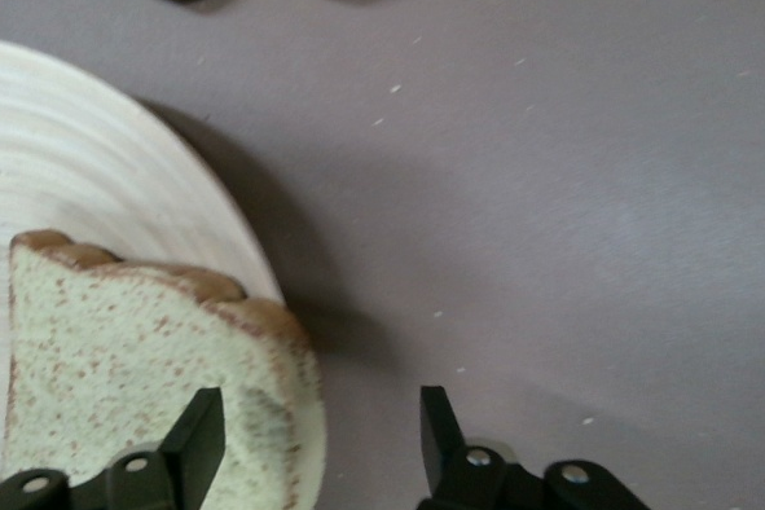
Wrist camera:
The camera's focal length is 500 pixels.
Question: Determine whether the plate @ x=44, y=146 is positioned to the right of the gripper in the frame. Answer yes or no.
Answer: No.

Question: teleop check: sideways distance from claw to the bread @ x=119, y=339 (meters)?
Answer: 0.077 m to the left.

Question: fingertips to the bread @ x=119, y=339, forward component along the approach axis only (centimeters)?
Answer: 2.5 cm.

